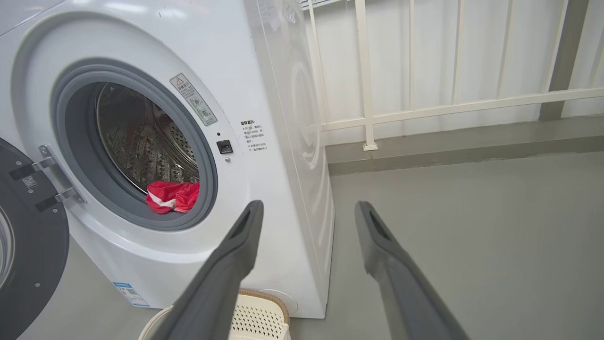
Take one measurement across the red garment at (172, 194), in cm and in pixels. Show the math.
Actual size ≈ 6.7 cm
Opposite edges: (172, 210), (173, 182)
Size in pixels = √((173 − 172)² + (210 − 182)²) = 28 px
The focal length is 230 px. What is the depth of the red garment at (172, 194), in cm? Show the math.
Distance from the camera = focal length × actual size / size in pixels = 230 × 6.7 / 28 = 55.0 cm
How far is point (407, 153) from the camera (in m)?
1.117
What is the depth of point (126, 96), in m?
0.566
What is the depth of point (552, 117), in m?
1.057
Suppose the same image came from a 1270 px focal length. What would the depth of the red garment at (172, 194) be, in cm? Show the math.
Distance from the camera = focal length × actual size / size in pixels = 1270 × 6.7 / 28 = 303.9 cm
